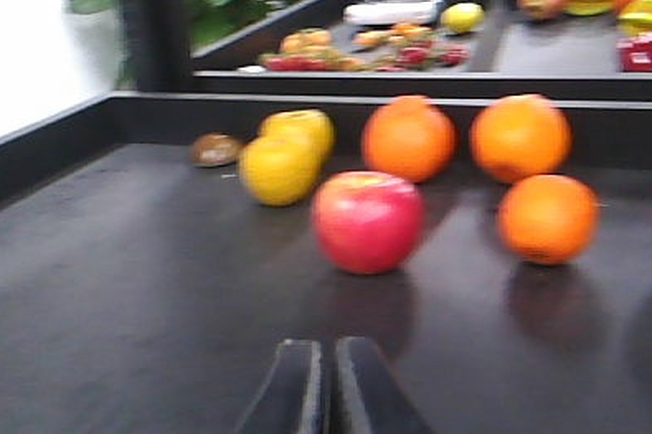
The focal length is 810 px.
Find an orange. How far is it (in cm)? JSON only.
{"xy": [520, 136], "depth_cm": 82.5}
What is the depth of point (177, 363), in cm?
62.3
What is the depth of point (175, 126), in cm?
111.7
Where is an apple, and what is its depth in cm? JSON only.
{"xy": [367, 213], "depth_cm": 68.1}
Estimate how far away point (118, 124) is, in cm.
115.0
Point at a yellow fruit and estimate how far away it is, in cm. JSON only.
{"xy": [279, 164], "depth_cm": 86.4}
